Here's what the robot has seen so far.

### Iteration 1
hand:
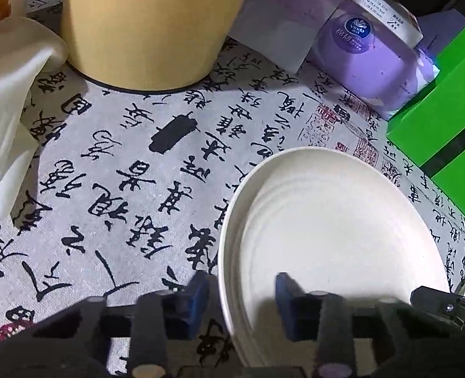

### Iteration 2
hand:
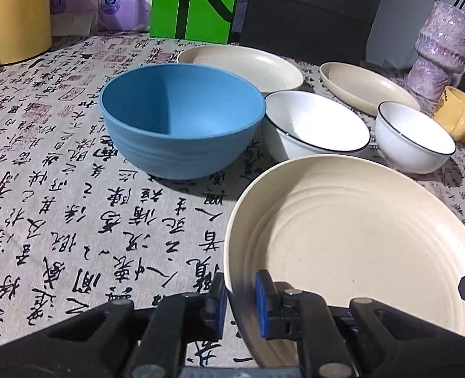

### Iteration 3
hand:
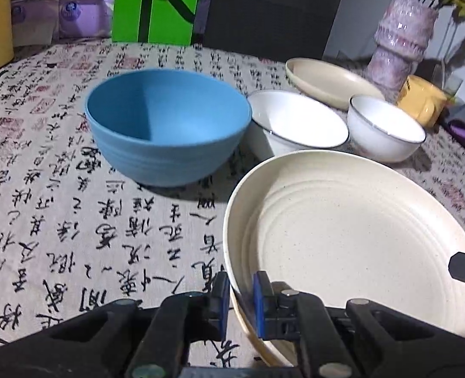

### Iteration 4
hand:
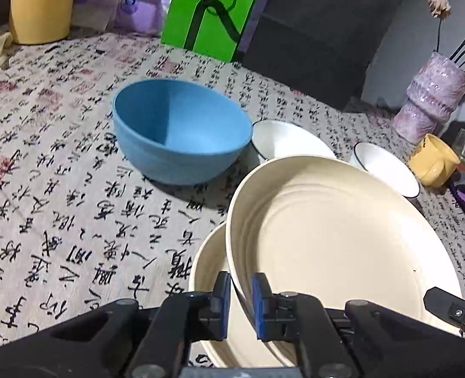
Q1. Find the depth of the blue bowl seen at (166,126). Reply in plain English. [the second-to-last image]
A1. Roughly 35.4 centimetres.

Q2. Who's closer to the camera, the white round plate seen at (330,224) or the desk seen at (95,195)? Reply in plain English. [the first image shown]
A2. The desk sits closer.

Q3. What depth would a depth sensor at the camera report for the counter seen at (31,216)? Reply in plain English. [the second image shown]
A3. Estimated at 24.0 centimetres.

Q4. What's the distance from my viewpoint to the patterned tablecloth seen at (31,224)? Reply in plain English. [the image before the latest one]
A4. It's roughly 23.6 centimetres from the lens.

